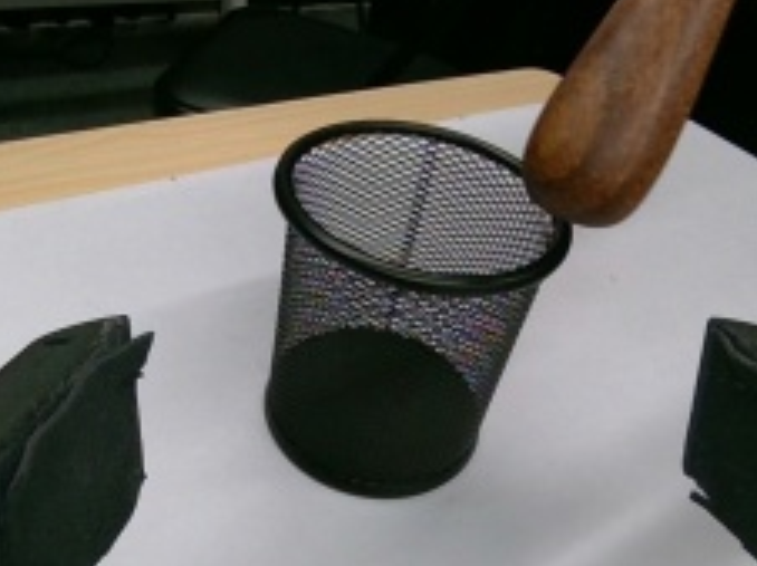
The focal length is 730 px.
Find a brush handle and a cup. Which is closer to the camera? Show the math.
Brush handle: pixel (617, 108), depth: about 15.6 cm
Cup: pixel (423, 249), depth: about 27.6 cm
Comparison: 15.6 < 27.6
Closer to the camera: brush handle
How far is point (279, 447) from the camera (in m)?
0.26
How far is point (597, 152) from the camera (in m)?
0.16
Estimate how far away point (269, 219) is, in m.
0.37
